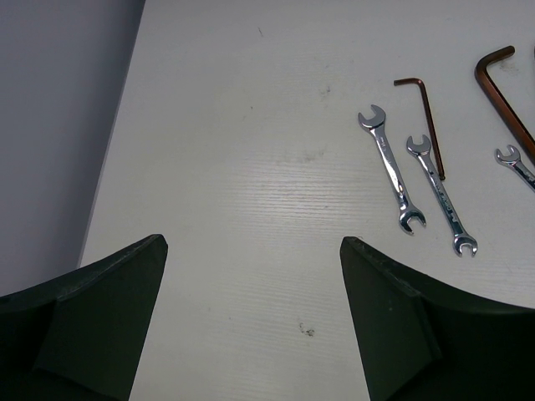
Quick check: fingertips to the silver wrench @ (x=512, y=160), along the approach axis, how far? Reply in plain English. The axial distance from the jaws to the silver wrench @ (x=512, y=160) is 159 mm.
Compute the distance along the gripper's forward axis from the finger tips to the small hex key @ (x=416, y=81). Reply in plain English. Moving straight along its axis, the tool tip reaches the level of the small hex key @ (x=416, y=81) after 261 mm.
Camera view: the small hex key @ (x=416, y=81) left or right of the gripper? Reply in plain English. To reach the small hex key @ (x=416, y=81), the hand has to go right.
